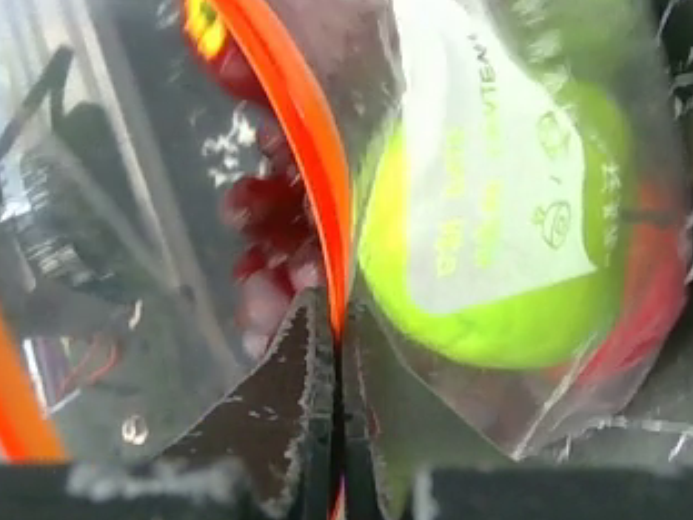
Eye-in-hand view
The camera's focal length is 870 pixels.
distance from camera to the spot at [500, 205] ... 6.4 inches
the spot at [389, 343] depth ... 4.6 inches
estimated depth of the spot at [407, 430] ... 3.5 inches
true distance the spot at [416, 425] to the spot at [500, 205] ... 3.2 inches
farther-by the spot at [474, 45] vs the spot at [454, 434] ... 2.9 inches
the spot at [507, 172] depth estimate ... 6.4 inches
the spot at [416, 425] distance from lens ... 3.5 inches
